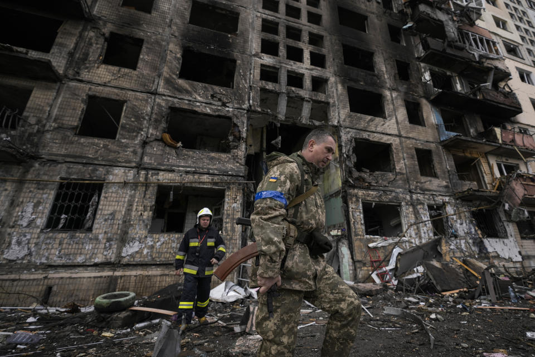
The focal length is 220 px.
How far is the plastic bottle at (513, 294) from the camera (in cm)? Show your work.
Edges: (510, 286), (515, 302)
True span ≈ 40.9 cm
Span in pixels = √((515 - 510)² + (302 - 286)²) = 17 px
Distance from the camera = focal length · true span / span in pixels = 220 · 40.9 / 17 = 529.3 cm
